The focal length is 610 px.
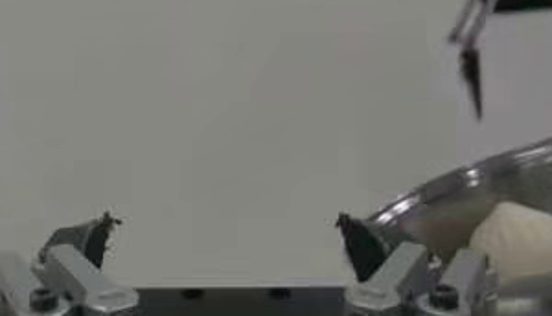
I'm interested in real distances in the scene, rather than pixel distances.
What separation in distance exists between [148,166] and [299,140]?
0.160 m

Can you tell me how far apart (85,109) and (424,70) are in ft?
1.192

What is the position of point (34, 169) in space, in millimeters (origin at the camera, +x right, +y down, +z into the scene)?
(-237, 13, 574)

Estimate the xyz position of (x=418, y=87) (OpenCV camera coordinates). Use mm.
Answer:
(152, -78, 677)

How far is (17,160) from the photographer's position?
0.566 m

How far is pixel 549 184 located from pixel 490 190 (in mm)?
46

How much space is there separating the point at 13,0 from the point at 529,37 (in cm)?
55.7

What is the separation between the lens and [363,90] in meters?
0.660

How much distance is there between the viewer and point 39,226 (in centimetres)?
58.4

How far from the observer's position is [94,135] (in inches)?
23.02

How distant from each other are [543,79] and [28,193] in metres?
0.573

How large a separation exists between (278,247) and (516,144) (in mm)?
290

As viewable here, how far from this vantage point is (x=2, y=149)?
56.0 cm

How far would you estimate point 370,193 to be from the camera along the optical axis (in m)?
0.675

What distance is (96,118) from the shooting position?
1.912ft

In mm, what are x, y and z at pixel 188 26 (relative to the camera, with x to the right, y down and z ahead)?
(-89, -133, 598)

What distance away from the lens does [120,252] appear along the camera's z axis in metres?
0.608

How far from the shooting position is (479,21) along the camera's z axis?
1.555ft
